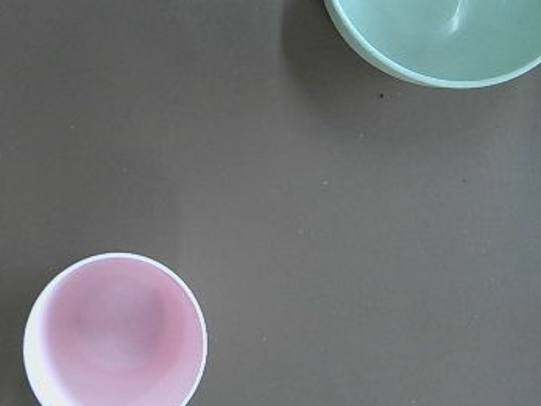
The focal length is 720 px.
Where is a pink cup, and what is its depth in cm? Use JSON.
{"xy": [114, 339], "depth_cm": 37.9}
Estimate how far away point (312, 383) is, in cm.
38.4
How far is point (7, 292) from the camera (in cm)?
38.1
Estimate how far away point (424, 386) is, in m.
0.387
